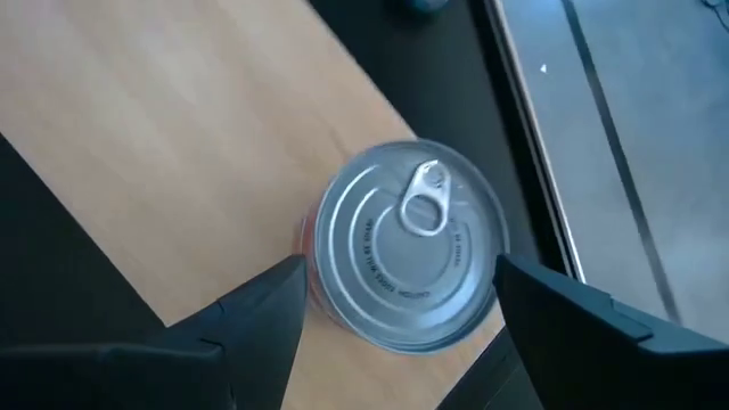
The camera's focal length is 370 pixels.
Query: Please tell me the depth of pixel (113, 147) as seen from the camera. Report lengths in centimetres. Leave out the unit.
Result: 20.6
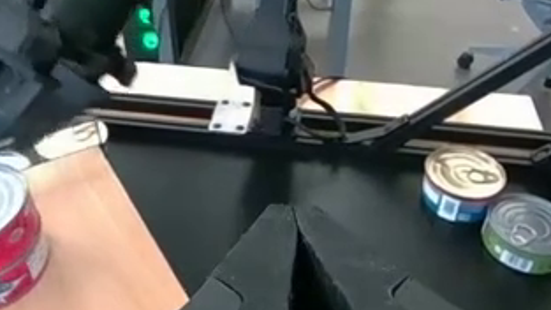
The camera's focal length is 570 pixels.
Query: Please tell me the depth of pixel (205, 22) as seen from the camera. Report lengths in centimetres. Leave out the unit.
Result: 272.3
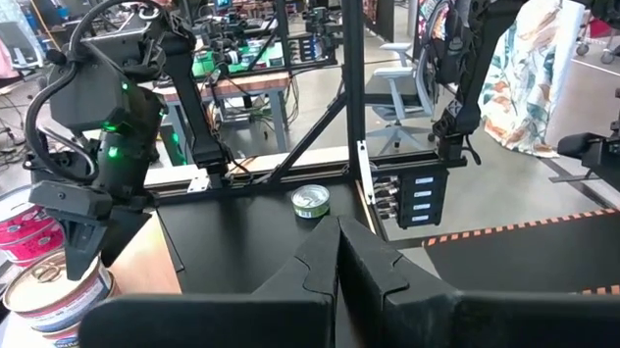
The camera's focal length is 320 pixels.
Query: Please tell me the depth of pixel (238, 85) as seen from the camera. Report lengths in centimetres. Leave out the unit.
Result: 174.3
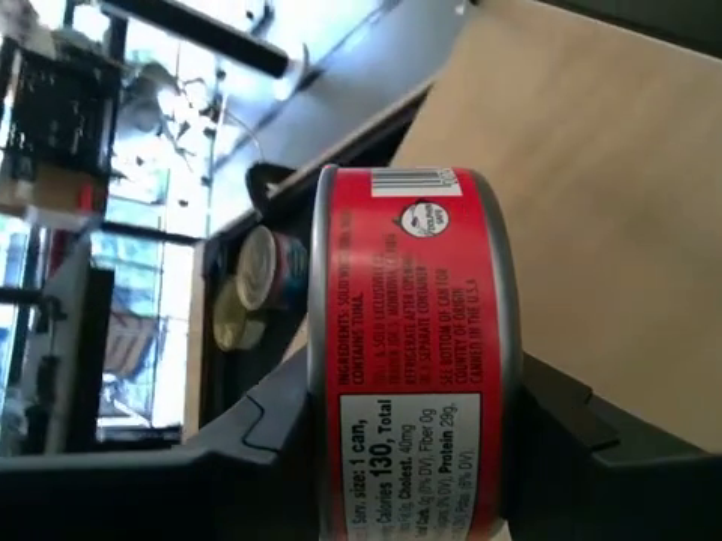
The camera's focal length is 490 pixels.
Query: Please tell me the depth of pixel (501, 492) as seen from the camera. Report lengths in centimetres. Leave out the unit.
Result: 8.1
